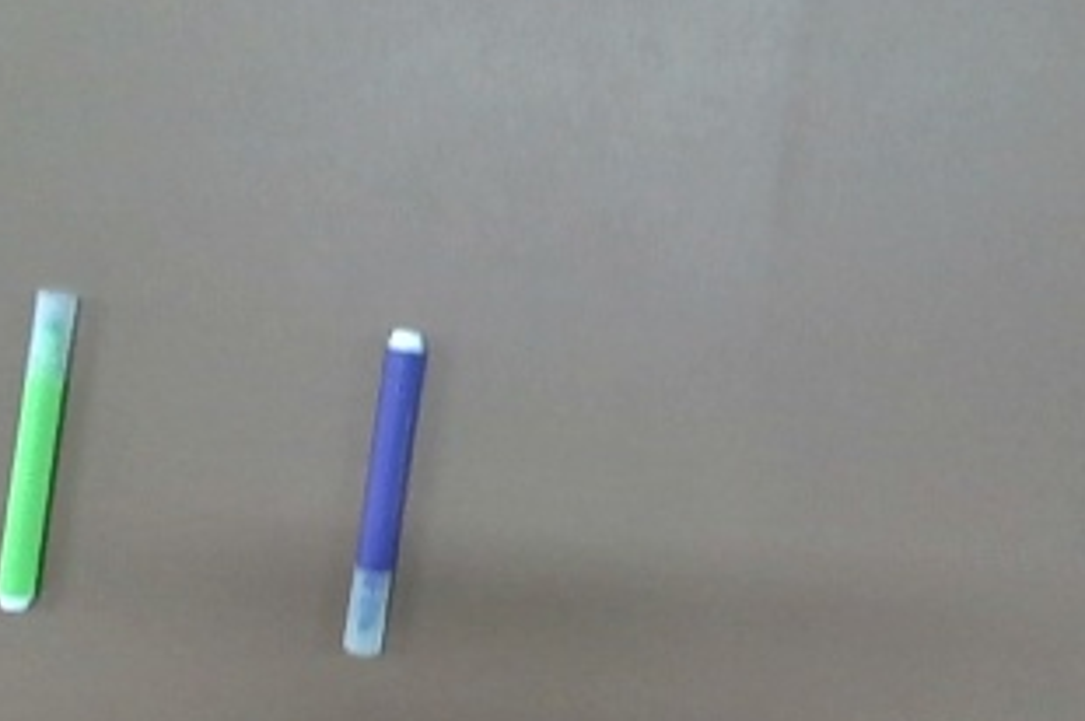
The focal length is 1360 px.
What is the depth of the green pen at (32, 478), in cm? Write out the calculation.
True size ≈ 13.4 cm
Edge pixels: (13, 611), (59, 293)
Apparent size = sqrt((59 - 13)^2 + (611 - 293)^2) = 321 px
Depth = focal length * true size / apparent size = 1360 * 13.4 / 321 = 56.8 cm
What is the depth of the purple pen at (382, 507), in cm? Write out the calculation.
True size ≈ 13.5 cm
Edge pixels: (361, 656), (409, 331)
Apparent size = sqrt((409 - 361)^2 + (656 - 331)^2) = 329 px
Depth = focal length * true size / apparent size = 1360 * 13.5 / 329 = 55.8 cm
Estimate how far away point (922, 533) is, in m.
0.543
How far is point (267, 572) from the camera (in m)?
0.561
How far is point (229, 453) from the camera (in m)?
0.552
